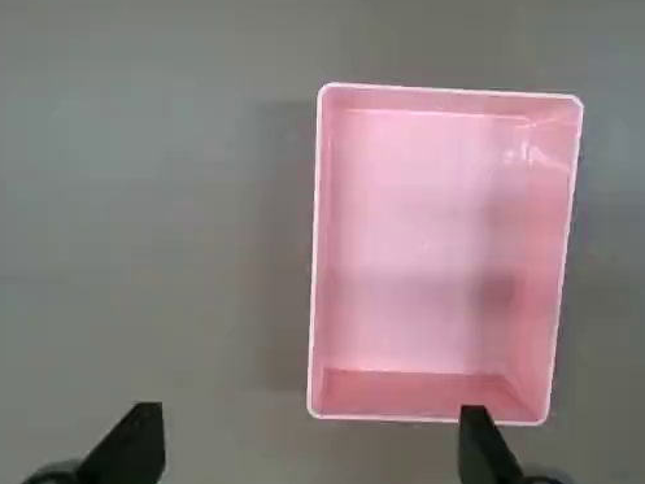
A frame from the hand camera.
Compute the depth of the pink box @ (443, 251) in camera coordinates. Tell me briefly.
The depth is 0.57 m.
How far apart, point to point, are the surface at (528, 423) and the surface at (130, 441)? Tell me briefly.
Looks like 0.48 m.
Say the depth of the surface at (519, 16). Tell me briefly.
Looks like 0.53 m.
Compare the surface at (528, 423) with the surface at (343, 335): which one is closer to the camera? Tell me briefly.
The surface at (528, 423) is nearer.
